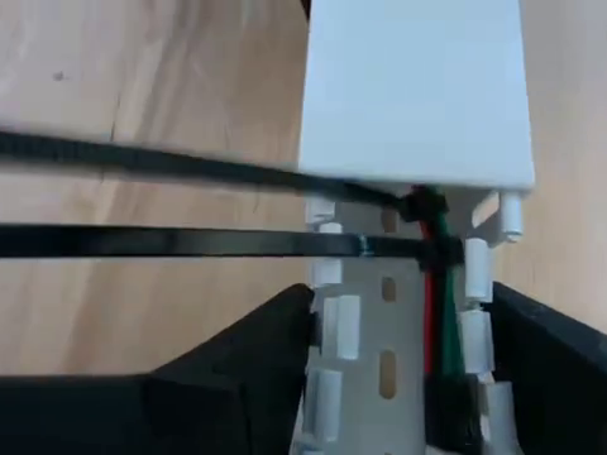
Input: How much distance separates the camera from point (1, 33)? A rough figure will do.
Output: About 15 centimeters.
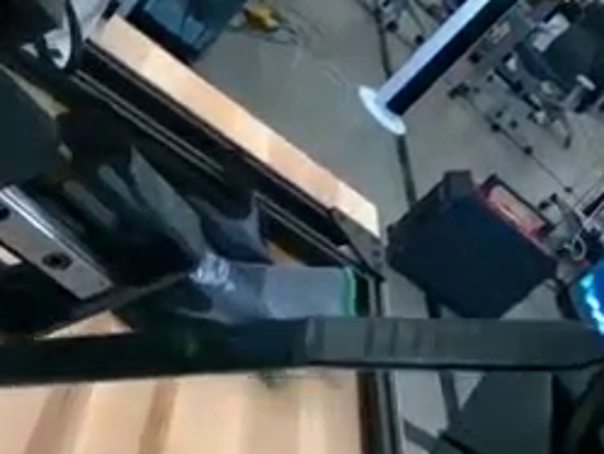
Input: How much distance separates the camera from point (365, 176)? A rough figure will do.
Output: About 324 centimeters.
